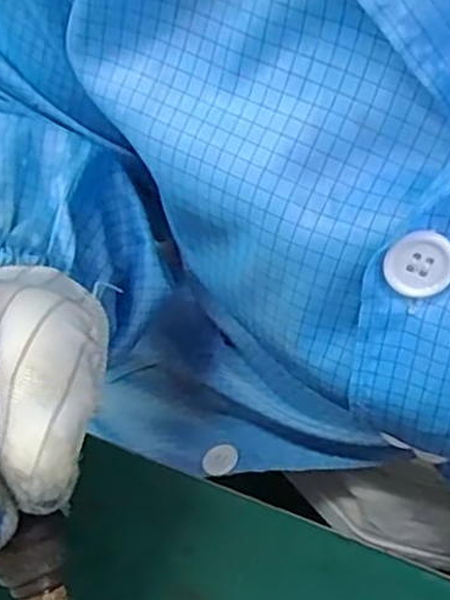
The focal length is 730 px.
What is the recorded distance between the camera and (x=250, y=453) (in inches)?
14.84

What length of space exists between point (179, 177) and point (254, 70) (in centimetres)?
3.9

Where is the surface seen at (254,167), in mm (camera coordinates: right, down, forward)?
(9, -39, 230)

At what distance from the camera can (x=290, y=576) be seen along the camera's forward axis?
0.23 m

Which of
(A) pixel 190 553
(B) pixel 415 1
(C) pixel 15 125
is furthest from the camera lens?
(C) pixel 15 125

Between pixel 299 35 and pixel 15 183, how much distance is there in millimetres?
134

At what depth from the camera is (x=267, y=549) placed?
9.35 inches

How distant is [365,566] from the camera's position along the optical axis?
0.23 m

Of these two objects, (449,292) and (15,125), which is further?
(15,125)

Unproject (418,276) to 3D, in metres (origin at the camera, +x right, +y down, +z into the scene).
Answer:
(0.055, -0.006, 0.213)

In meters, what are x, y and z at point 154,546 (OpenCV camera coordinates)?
(-0.024, 0.084, 0.240)

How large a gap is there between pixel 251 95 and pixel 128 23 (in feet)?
0.15

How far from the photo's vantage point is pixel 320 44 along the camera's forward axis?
22.4 centimetres

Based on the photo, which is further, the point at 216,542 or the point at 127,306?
the point at 127,306

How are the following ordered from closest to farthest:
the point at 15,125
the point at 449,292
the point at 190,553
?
the point at 449,292
the point at 190,553
the point at 15,125

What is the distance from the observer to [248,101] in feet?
0.77

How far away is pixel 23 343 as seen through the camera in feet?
0.63

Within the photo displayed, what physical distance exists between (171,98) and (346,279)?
8.1 cm

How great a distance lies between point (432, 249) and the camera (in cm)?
20.9

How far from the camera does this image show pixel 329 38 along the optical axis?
0.22 metres

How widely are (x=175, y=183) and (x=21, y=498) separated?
0.378ft

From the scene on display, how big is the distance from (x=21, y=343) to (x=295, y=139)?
0.10 metres
